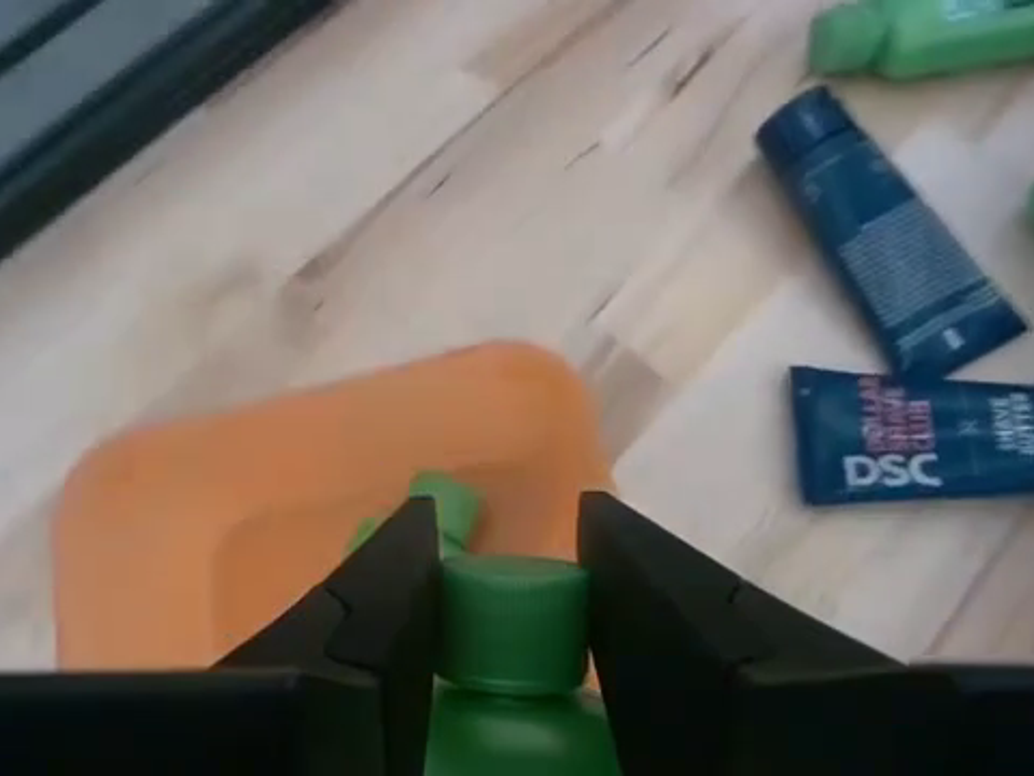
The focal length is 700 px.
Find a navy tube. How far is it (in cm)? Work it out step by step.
Position in the image: (905, 440)
Opposite edges: (961, 382), (961, 496)
Apparent size = 496 - 382 = 114 px
Physical size ≈ 3.4 cm
Depth = focal length * physical size / apparent size = 700 * 3.4 / 114 = 20.9 cm
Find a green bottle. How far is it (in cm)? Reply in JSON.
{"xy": [901, 39], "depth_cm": 25.0}
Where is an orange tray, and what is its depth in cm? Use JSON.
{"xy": [216, 505], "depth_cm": 23.7}
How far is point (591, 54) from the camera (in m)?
0.287
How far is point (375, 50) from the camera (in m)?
0.299
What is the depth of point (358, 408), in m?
0.239
